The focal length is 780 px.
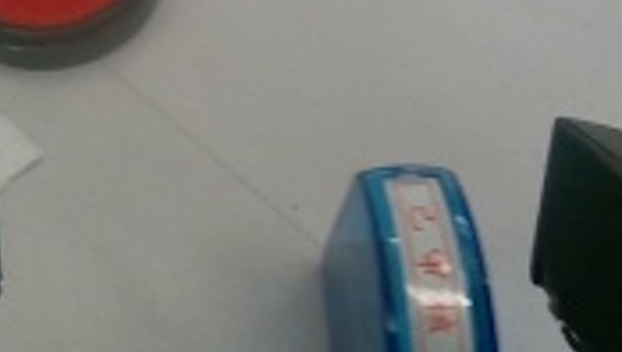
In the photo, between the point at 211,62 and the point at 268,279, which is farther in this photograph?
the point at 211,62

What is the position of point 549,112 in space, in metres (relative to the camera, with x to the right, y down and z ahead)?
(0.067, -0.019, 0.231)

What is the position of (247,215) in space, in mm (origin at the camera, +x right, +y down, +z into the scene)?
(-18, 10, 206)

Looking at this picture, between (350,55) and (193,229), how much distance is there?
73mm

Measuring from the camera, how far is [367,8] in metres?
0.243

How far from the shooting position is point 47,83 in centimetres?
21.9

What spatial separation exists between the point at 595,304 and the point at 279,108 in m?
0.138

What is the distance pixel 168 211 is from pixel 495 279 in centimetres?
8.5

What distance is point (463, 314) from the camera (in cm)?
13.8

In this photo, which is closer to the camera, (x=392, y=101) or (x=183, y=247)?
(x=183, y=247)

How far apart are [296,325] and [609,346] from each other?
108mm

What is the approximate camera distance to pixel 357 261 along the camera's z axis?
16.1 centimetres

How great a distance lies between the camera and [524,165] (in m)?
0.222

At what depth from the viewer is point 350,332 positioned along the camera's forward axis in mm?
168

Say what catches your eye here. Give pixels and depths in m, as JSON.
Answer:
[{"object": "small blue plastic stamp", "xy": [417, 318], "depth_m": 0.137}]

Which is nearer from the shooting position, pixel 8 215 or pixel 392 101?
pixel 8 215

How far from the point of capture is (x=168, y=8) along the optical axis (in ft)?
0.774

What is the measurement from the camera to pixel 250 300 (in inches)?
7.68
